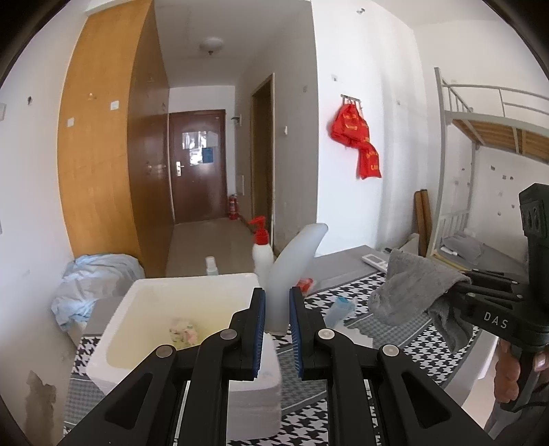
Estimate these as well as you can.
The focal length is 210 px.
**Question:** How much farther from the viewer is the point at 434,238 than the grey cloth at 408,292?
Options: 4 ft | 2 ft
**Answer:** 4 ft

**Question:** What depth would a depth sensor at the camera report for the point at 329,121?
Options: 4 ft | 8 ft
**Answer:** 4 ft

**Question:** Distance between the point at 434,238 and the grey cloth at 408,292 please
Options: 18 ft | 12 ft | 5 ft | 8 ft
**Answer:** 5 ft

**Question:** Of the pale foam strip at 295,263 and the white foam box at 130,328, which sits deeper in the scene?
Options: the pale foam strip | the white foam box
**Answer:** the white foam box

**Question:** Does the point at 240,96 lie beyond 6 ft of the camera?
Options: No | Yes
**Answer:** Yes

**Question:** Tell me how far into the scene the point at 208,96 sits, measured from the camera.
Options: 3 ft | 10 ft | 18 ft | 5 ft
**Answer:** 10 ft

**Question:** Who is nearer to the camera, the point at 333,210 or the point at 176,378?
Options: the point at 176,378 | the point at 333,210
**Answer:** the point at 176,378

